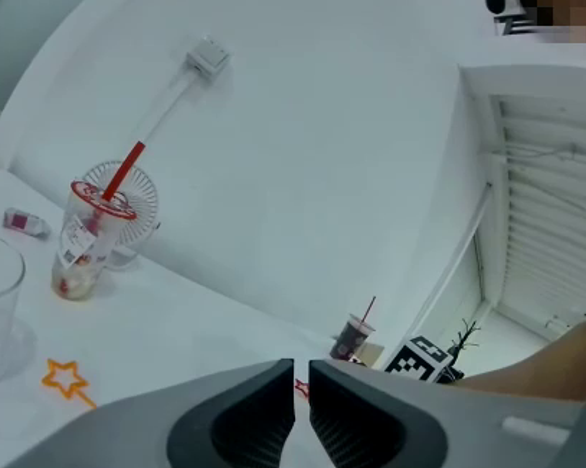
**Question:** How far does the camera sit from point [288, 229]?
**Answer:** around 717 mm

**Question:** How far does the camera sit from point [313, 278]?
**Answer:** around 828 mm

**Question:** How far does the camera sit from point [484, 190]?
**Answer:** around 1509 mm

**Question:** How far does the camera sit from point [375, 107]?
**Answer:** around 737 mm

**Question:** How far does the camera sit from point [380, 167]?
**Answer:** around 834 mm

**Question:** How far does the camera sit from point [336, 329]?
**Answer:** around 989 mm

